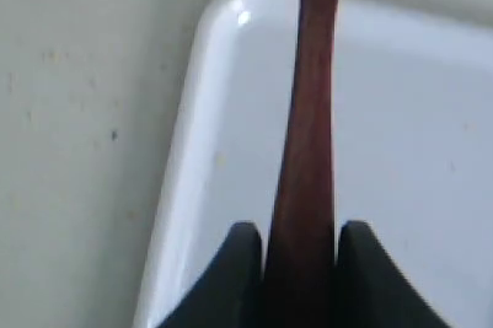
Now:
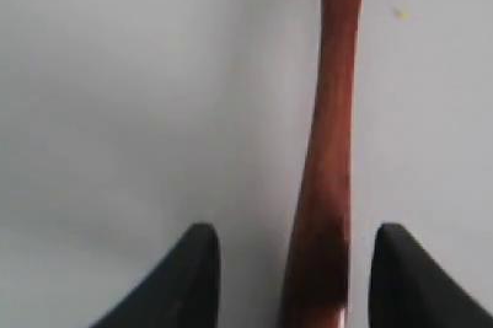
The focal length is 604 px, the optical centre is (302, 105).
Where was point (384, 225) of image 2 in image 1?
on the gripper
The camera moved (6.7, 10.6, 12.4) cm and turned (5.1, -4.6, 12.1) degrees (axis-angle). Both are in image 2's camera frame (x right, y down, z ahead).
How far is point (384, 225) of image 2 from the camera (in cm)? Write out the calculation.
In image 1: it moves with the camera, so can't triangulate
Estimated depth ≈ 11.6 cm
